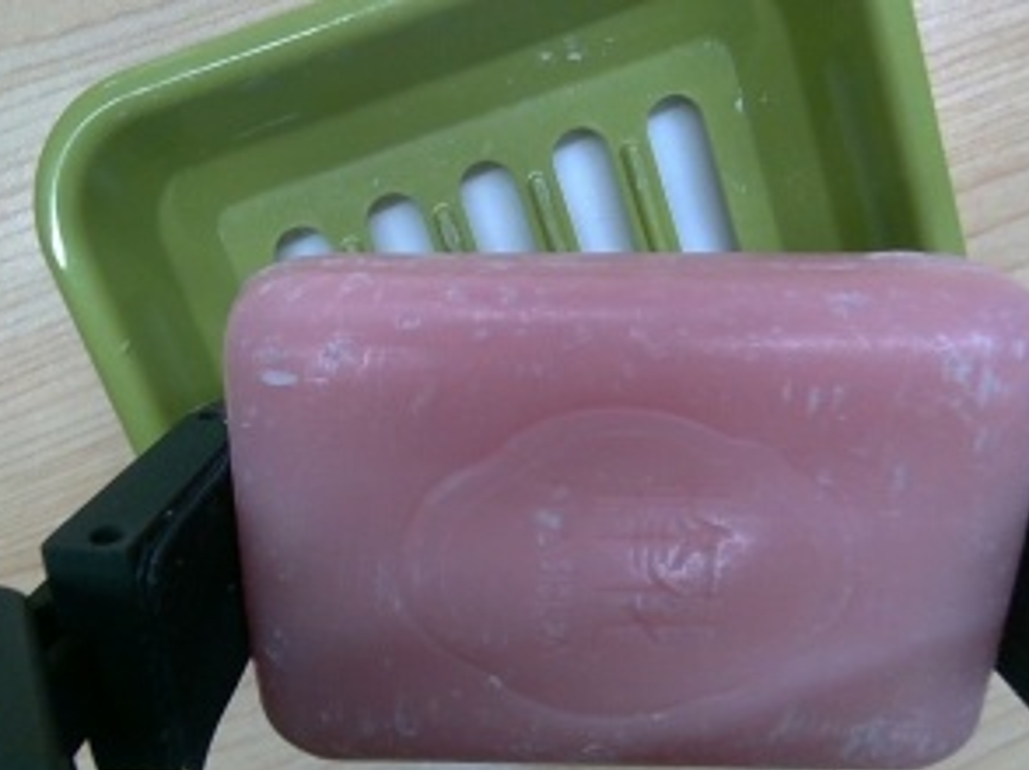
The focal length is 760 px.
Before I go further, how long is the pink soap bar?
[a] 5 centimeters [b] 3 centimeters [c] 7 centimeters
c
Across, is the pink soap bar bigger than 8 centimeters?
[a] Yes [b] No
b
The green dish or the pink soap bar: which one is nearer the camera?
[a] the pink soap bar [b] the green dish
a
